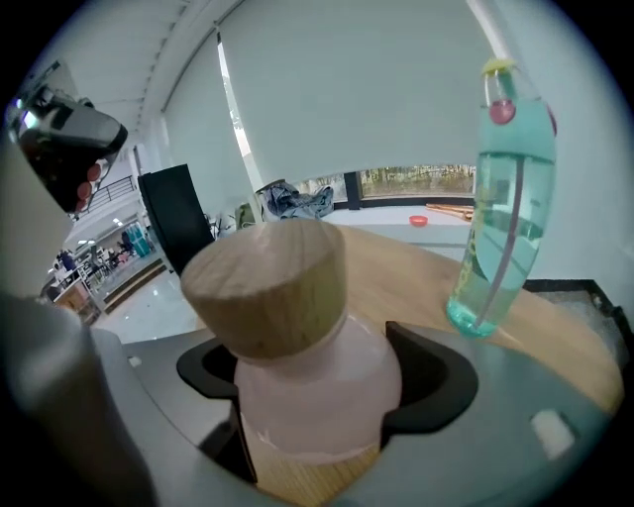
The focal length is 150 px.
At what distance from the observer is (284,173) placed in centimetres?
100.1

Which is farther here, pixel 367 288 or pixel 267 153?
pixel 267 153

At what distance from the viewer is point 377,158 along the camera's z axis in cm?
67.4

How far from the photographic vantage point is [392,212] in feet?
2.480

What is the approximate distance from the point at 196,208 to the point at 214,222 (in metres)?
1.020

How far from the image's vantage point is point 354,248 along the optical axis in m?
0.377

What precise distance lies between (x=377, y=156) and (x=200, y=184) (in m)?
2.078

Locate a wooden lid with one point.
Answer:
[264, 287]

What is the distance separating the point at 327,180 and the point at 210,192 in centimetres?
150.7

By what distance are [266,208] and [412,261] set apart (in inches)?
30.35

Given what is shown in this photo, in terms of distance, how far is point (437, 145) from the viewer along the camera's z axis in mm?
496

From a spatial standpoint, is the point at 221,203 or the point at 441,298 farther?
the point at 221,203

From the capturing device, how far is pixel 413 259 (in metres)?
0.275

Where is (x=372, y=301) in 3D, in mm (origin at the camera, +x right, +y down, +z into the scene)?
(84, 80, 216)

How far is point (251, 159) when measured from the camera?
106.1cm

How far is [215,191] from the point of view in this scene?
1.478 meters

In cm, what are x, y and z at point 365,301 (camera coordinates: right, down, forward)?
(7.2, 8.1, 22.1)

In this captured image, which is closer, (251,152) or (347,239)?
(347,239)
